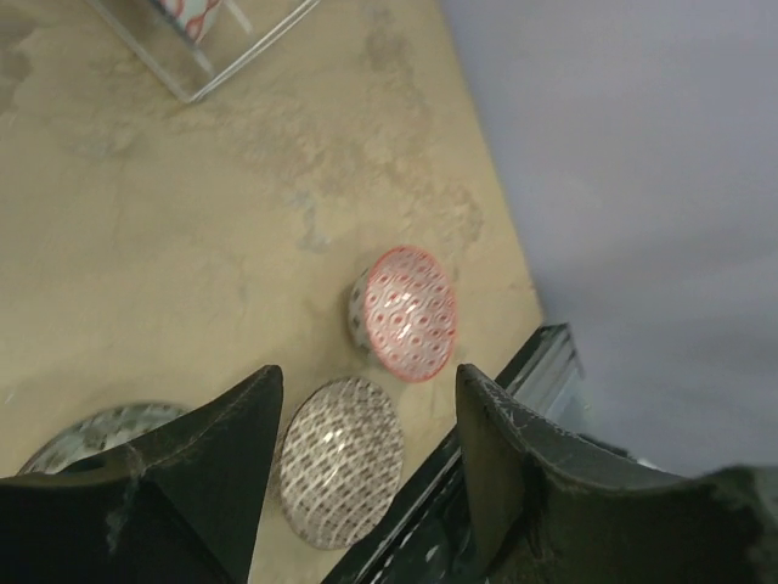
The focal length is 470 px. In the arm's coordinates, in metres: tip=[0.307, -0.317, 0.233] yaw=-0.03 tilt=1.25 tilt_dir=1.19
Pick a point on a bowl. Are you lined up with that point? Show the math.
Bowl: at (401, 303)
Going straight down, the gripper lands at: (130, 399)
Error right in the picture ≈ 0.226 m
Error up in the picture ≈ 0.100 m
Picture right, in the arm's axes = (cos(yaw), sin(yaw)) = (cos(-0.03), sin(-0.03)) = (1.000, -0.030)
Picture up, in the arm's axes = (-sin(yaw), cos(yaw)) = (0.030, 1.000)
Move = error right × picture right + error up × picture up = 0.226 × (1.000, -0.030) + 0.100 × (0.030, 1.000) = (0.229, 0.093) m
Goal = tip + move = (0.307, -0.317) + (0.229, 0.093) = (0.536, -0.224) m
Distance to move = √(0.229² + 0.093²) = 0.247 m
Lined up (within 0.02 m)? 0.247 ≥ 0.02, so no
